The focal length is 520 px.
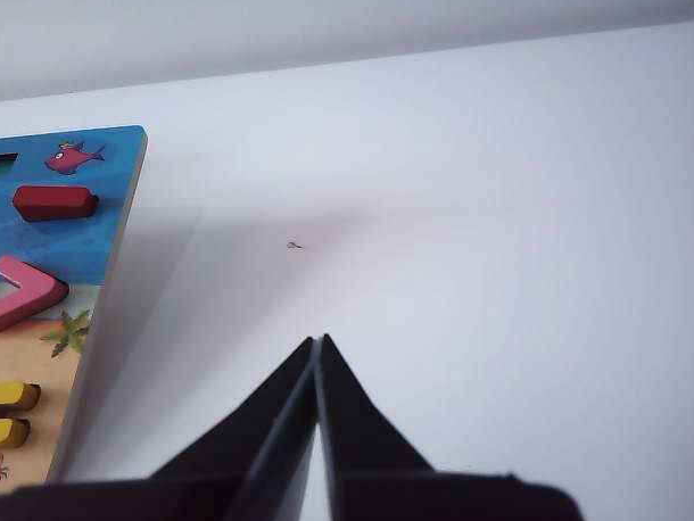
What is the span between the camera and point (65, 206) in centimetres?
22.5

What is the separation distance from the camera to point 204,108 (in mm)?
447

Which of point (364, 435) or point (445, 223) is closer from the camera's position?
point (364, 435)

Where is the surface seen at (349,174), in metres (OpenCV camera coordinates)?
(0.002, -0.056, 0.335)

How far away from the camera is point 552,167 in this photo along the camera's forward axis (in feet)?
1.038

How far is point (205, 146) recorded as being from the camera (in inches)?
15.38

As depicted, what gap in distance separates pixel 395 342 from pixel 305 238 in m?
0.092

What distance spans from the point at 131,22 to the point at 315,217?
0.341 m

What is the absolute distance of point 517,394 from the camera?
19.7cm

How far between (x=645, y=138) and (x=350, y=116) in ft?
0.669

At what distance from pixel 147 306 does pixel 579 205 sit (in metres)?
0.234

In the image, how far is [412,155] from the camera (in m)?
0.347

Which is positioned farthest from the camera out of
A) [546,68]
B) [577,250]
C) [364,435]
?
[546,68]

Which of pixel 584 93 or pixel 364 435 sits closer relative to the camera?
pixel 364 435

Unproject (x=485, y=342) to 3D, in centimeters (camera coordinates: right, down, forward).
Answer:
(5.8, 3.5, 21.7)

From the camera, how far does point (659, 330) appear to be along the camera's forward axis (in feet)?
0.699

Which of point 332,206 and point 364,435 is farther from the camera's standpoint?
point 332,206

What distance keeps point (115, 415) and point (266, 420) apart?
0.159 metres

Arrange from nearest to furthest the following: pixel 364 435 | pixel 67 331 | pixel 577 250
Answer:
pixel 364 435 → pixel 67 331 → pixel 577 250

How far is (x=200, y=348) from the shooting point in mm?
231

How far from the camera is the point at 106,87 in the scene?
21.15 inches

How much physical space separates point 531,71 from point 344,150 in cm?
19.2

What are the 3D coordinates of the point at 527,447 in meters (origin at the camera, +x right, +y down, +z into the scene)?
(0.062, 0.065, 0.180)
